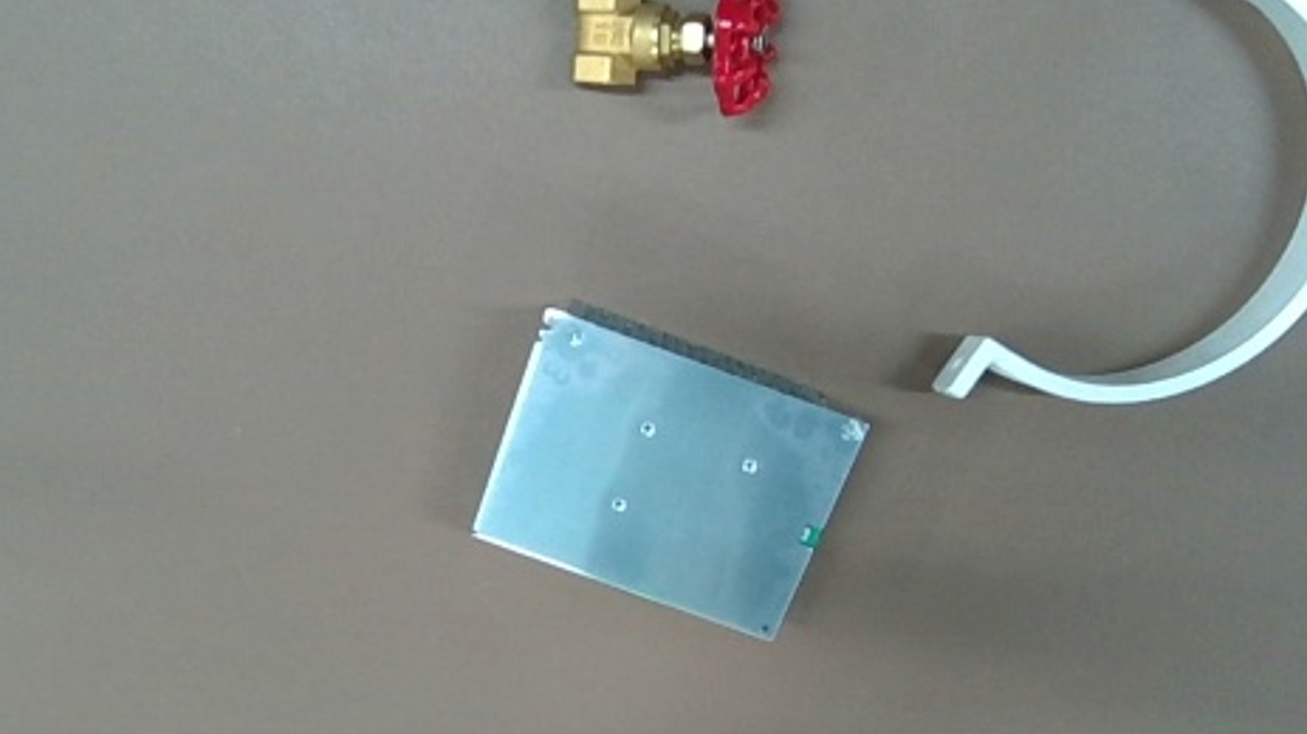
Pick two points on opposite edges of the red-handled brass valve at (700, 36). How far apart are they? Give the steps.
Actual span ≈ 6.9 cm
Endpoints: (578, 31), (770, 39)
Span in pixels = √((770 − 578)² + (39 − 31)²) = 192 px
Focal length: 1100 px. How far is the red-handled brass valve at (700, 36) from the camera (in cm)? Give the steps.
Depth = focal length × actual span / span in pixels = 1100 × 6.9 / 192 = 39.5 cm
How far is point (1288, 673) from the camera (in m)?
0.469
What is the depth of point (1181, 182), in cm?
41.4
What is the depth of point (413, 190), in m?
0.438
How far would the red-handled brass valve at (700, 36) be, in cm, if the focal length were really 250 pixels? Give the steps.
Depth = focal length × actual span / span in pixels = 250 × 6.9 / 192 = 9.0 cm
